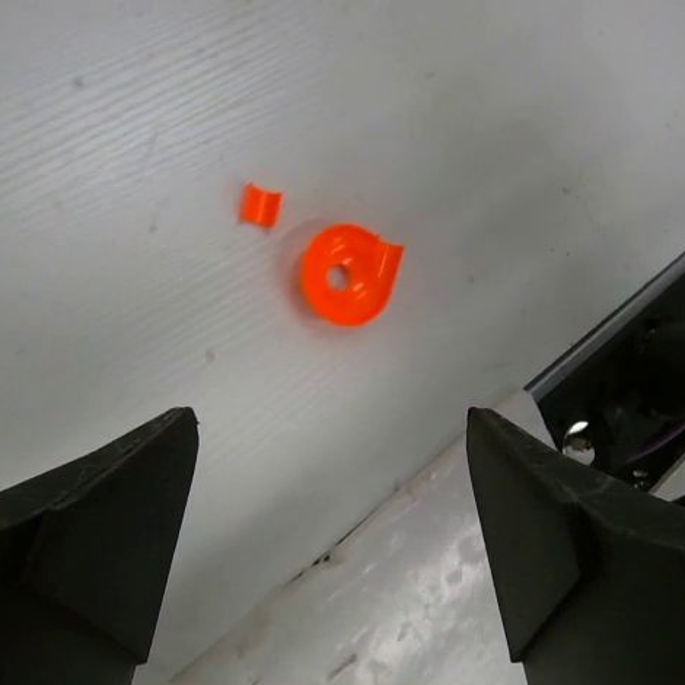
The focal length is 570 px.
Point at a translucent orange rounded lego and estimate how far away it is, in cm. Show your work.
Position in the image: (347, 251)
Opposite edges: (326, 319), (368, 231)
Span in the image = sqrt((368 - 326)^2 + (319 - 231)^2) = 98 px
True span ≈ 4.6 cm
Depth = focal length * true span / span in the image = 570 * 4.6 / 98 = 26.8 cm
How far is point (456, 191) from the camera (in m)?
0.31
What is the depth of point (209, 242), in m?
0.25
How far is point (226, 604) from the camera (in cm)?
26.4
